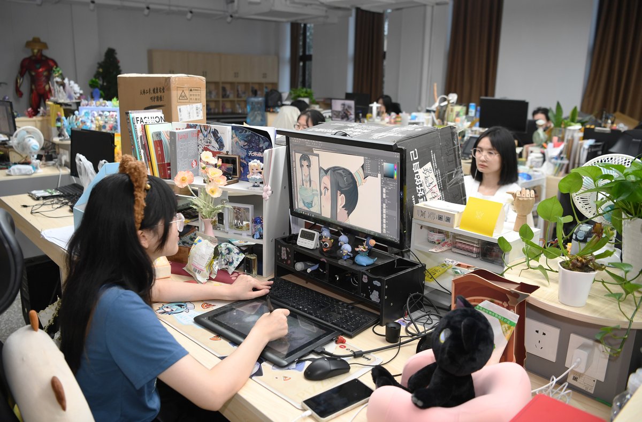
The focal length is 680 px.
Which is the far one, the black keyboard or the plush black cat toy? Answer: the black keyboard
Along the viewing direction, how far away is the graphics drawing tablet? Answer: 1.91 meters
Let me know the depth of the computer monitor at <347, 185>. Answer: 2.19 meters
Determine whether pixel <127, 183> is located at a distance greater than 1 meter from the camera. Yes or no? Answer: yes
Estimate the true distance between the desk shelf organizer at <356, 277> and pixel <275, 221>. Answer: 0.41 meters
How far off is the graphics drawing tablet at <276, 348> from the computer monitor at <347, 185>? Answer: 0.59 meters
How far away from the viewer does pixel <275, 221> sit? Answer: 2.44 meters
